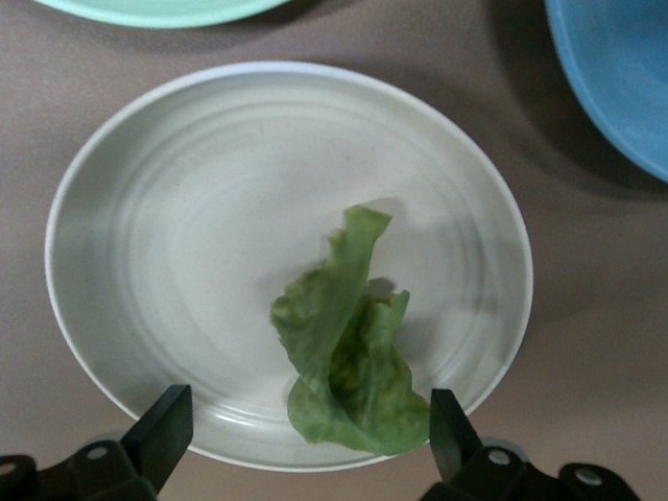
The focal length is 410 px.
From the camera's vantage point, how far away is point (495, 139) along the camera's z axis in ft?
0.510

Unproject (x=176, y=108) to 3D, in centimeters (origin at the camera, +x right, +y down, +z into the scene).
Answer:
(-5.5, -5.0, 13.7)

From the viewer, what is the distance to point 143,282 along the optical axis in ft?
0.599

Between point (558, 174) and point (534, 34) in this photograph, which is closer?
point (534, 34)

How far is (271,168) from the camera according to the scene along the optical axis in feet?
0.522

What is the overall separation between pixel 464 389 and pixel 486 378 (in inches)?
0.58

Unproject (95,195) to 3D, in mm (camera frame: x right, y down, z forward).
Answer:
(-92, -23, 152)

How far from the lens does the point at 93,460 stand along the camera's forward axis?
0.330 ft

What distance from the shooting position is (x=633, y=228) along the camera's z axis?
0.564 feet

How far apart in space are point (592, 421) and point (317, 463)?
157 mm

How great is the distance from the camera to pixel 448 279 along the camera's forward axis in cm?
17.8

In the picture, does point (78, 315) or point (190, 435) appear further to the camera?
point (78, 315)

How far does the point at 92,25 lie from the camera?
14.0 centimetres

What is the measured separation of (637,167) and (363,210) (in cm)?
11.0

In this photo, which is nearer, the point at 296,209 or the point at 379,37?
the point at 379,37

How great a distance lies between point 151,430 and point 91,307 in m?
0.083

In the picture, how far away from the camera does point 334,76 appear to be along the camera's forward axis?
0.406 feet
